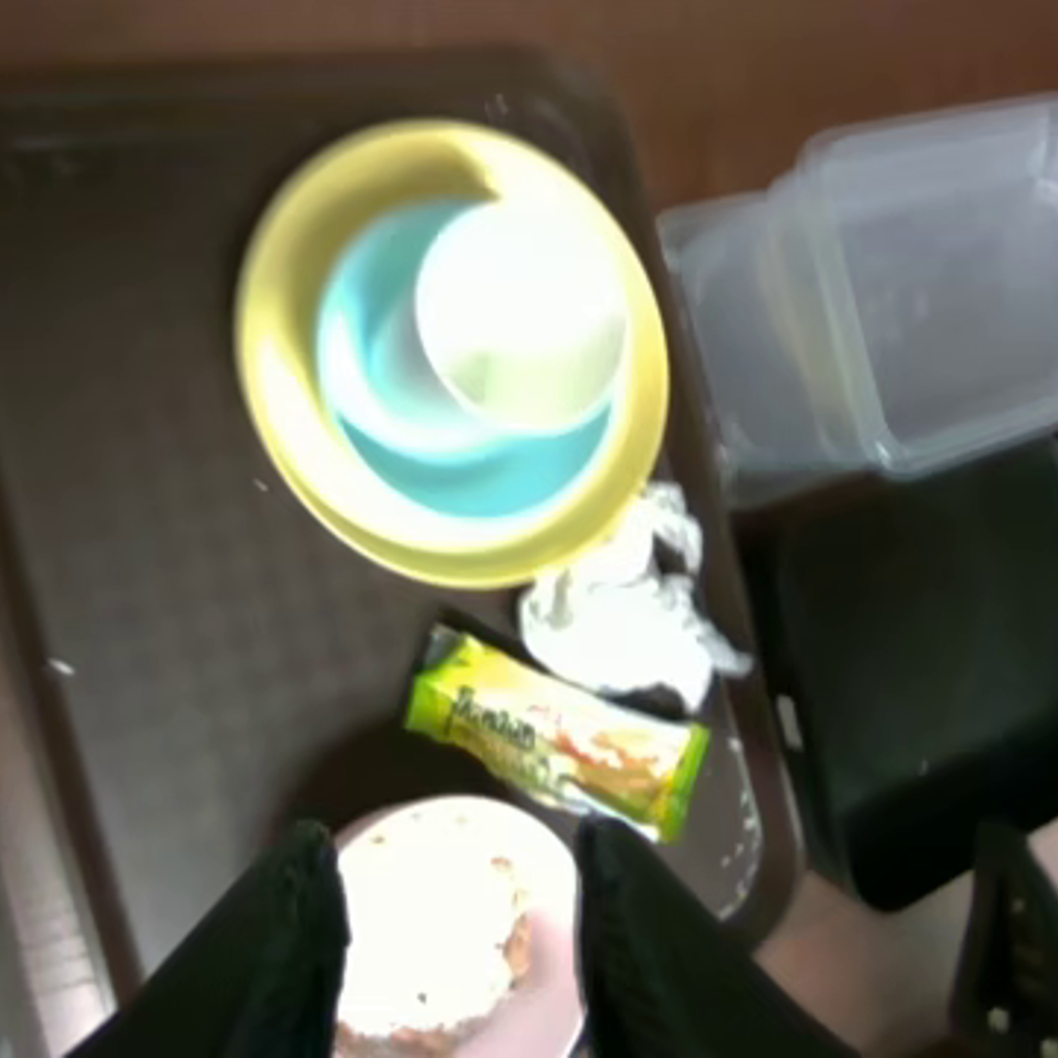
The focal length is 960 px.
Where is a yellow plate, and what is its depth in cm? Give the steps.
Pixel: (401, 163)
Edge pixels: (451, 121), (451, 586)
Apparent span = 586 − 121 = 465 px
Real span ≈ 18.4 cm
Distance from the camera = focal length × real span / apparent span = 960 × 18.4 / 465 = 38.0 cm
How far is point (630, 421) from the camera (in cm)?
40.4
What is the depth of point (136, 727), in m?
0.338
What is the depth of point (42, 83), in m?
0.338
